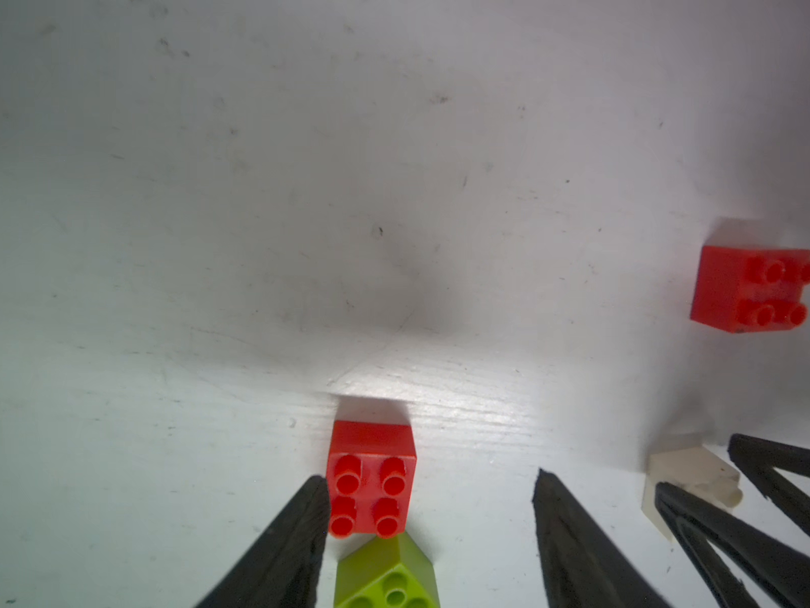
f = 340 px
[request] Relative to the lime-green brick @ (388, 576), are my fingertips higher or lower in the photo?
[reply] higher
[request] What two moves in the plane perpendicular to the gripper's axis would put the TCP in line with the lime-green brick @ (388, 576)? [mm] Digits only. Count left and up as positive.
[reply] (19, -66)
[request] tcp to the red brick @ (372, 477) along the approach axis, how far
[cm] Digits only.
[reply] 2.1
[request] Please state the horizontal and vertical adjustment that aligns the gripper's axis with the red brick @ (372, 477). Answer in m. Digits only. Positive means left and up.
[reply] (0.023, -0.022)
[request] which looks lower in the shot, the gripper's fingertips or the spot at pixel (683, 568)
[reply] the spot at pixel (683, 568)
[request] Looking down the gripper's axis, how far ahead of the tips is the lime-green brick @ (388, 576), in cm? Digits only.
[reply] 1.2
